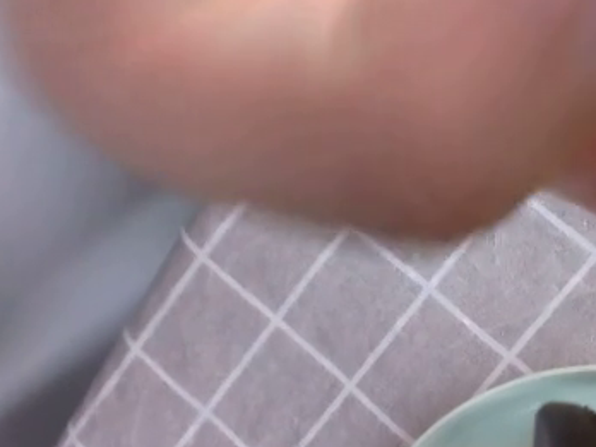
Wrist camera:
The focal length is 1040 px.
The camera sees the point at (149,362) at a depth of 42 centimeters.
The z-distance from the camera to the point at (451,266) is 37 centimeters.
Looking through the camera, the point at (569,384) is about 35 centimeters away.
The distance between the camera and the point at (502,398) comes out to 35 centimeters.
